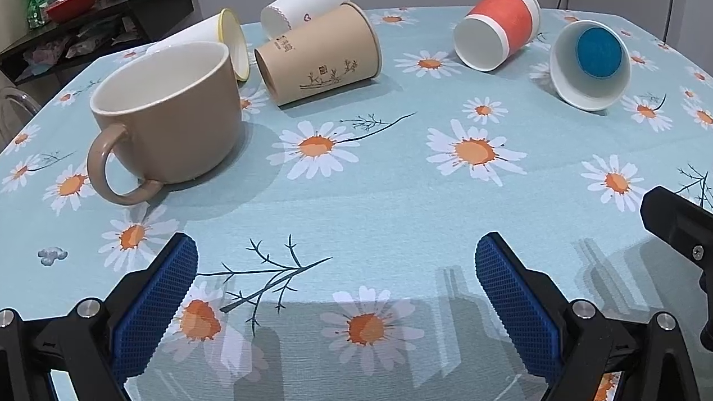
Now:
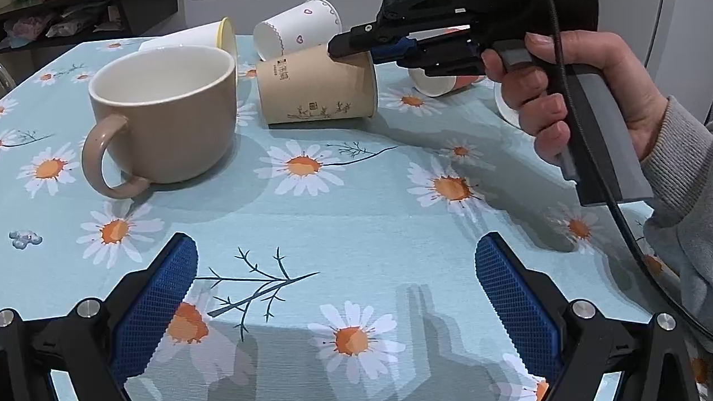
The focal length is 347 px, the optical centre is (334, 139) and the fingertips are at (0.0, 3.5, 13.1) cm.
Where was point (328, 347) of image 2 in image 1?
[341, 337]
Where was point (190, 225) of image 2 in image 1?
[204, 221]
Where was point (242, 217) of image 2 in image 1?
[255, 207]
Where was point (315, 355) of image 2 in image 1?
[328, 346]
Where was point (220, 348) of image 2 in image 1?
[232, 344]
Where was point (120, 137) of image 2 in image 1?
[123, 145]
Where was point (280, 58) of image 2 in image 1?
[279, 35]
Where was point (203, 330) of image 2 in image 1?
[216, 327]
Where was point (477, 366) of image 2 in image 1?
[506, 350]
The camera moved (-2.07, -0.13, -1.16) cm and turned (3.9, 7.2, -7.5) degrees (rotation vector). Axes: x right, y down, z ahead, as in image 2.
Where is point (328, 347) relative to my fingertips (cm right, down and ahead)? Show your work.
Same point in image 1: (341, 337)
Lens distortion: large, but it mostly cancels out here
Without the rotation = (341, 337) rotated by (-3.9, -7.2, 7.5) degrees = (268, 368)
Parallax in x = 268 - 328 = -60 px
Pixels from centre = 268 - 334 = -66 px
Depth = (focal length × move right - pixels from centre × move ahead) / parallax = (347 × (-2.07) - (-66) × (-1.16)) / (-60) = (-718.29 - 76.56) / (-60) = -794.85 / (-60) = 13.2 cm
Right of the camera ≈ -0.3 cm
Down from the camera ≈ 9.1 cm
Offset = (right, down, depth) - fingertips = (-0.3, 9.1, 13.2) - (0.0, 3.5, 13.1) = (-0.3, 5.6, 0.1) cm
Is that point where the fingertips would close? no
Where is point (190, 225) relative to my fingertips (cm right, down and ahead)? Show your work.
Same point in image 1: (204, 221)
Lens distortion: large, but it mostly cancels out here
Without the rotation = (204, 221) rotated by (-3.9, -7.2, 7.5) degrees = (136, 230)
Parallax in x = 136 - 190 = -54 px
Pixels from centre = 136 - 334 = -198 px
Depth = (focal length × move right - pixels from centre × move ahead) / parallax = (347 × (-2.07) - (-198) × (-1.16)) / (-54) = (-718.29 - 229.68) / (-54) = -947.97 / (-54) = 17.6 cm
Right of the camera ≈ -7.9 cm
Down from the camera ≈ 4.7 cm
Offset = (right, down, depth) - fingertips = (-7.9, 4.7, 17.6) - (0.0, 3.5, 13.1) = (-7.9, 1.2, 4.5) cm
Is that point where the fingertips would close? no
